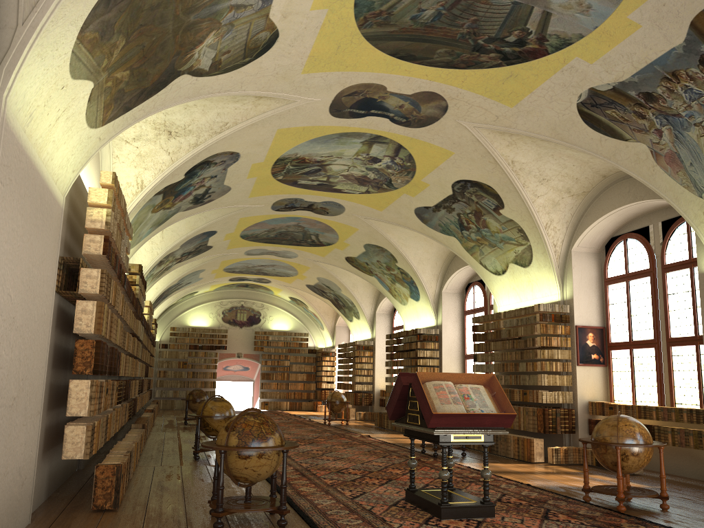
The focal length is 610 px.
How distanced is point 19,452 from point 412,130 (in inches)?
399

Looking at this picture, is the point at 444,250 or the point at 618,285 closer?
the point at 618,285

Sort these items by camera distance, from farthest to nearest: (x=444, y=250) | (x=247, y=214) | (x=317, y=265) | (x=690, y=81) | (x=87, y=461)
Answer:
(x=317, y=265), (x=444, y=250), (x=247, y=214), (x=87, y=461), (x=690, y=81)

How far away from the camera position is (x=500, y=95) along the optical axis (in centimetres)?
1173

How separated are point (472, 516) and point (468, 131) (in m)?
8.22

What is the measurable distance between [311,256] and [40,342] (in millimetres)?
19928

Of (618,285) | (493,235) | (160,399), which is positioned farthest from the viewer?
(160,399)

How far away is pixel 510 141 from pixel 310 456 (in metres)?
8.66

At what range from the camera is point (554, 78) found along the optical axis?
35.3 feet

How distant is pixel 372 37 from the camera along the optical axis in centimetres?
1003

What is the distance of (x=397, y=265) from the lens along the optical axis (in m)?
23.3

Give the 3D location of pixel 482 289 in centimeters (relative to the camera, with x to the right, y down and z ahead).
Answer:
(467, 46, 2173)

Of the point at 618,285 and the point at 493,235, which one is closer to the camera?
the point at 618,285

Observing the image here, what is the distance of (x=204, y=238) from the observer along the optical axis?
21.8 meters

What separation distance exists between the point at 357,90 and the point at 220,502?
26.3ft

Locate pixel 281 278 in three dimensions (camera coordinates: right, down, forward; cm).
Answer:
(-389, 14, 3365)

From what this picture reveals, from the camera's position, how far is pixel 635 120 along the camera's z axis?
35.6ft

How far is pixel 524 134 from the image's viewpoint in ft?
41.7

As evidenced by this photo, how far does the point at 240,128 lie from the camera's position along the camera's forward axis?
12480 mm

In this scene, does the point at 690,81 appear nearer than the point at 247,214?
Yes

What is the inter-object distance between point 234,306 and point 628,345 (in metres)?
27.7

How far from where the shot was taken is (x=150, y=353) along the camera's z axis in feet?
94.6

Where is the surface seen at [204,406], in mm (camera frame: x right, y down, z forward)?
(-3408, 3015, 14088)
